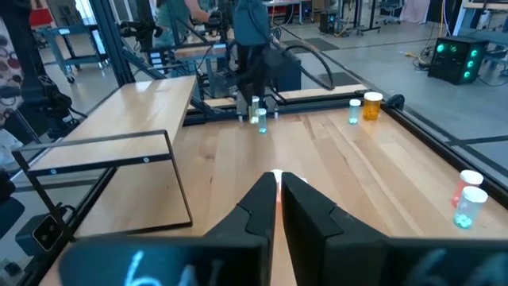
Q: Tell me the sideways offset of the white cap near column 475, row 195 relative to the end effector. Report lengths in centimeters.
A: right 30.6
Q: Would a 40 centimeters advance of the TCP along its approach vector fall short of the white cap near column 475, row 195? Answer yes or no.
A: no
